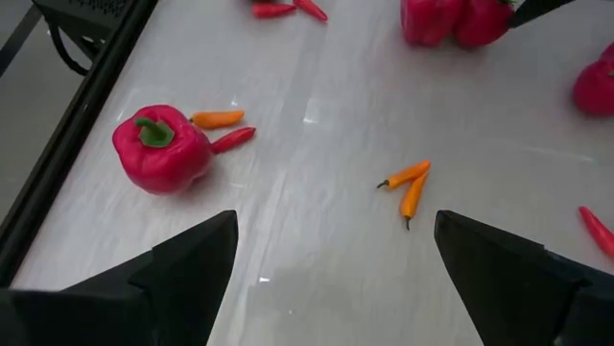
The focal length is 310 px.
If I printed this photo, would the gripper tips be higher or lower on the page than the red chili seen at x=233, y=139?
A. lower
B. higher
A.

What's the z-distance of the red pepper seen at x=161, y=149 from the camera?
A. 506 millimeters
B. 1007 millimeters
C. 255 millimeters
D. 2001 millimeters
C.

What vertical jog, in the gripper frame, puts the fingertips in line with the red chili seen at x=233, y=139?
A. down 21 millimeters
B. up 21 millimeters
A.

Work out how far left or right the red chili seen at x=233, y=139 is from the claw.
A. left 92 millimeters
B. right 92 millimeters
A.

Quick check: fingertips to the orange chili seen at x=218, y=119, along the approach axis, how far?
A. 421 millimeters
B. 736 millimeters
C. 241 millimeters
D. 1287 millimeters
C.

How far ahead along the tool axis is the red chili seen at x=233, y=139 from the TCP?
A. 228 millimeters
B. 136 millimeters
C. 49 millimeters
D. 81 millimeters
A.

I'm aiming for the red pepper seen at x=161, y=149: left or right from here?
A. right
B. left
B.

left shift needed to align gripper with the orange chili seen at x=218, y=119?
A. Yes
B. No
A.

